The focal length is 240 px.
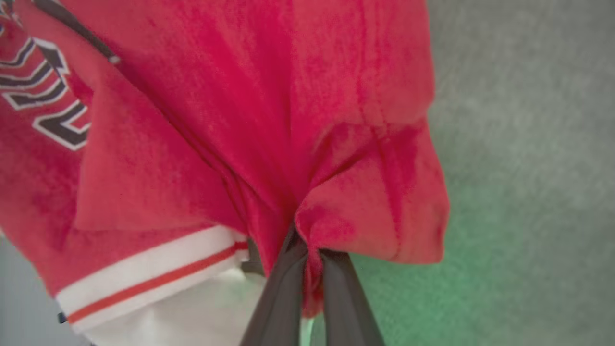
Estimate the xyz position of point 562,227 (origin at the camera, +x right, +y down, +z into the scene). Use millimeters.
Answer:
(93, 20, 83)

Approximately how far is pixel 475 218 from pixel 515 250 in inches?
0.75

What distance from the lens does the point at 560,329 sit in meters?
0.088

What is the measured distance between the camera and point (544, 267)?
0.087 meters

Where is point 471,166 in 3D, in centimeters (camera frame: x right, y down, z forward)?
(6.2, -0.2, 8.9)

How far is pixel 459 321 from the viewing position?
0.325 feet

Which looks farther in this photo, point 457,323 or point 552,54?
point 457,323

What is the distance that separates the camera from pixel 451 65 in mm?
84

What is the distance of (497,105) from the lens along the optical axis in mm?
84

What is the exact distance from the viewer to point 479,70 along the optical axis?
8.3 centimetres

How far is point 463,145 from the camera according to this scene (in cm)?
8.8

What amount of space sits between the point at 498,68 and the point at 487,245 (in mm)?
65

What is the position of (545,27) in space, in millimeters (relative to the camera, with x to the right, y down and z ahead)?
(81, -49, 77)

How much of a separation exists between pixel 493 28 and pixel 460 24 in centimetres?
1.1

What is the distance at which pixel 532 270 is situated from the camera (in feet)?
0.290

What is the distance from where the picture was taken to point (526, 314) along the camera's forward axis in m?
0.091

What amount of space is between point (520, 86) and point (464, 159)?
30 millimetres

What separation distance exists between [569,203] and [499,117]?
0.130 feet

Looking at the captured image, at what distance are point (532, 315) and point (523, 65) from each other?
0.095 m
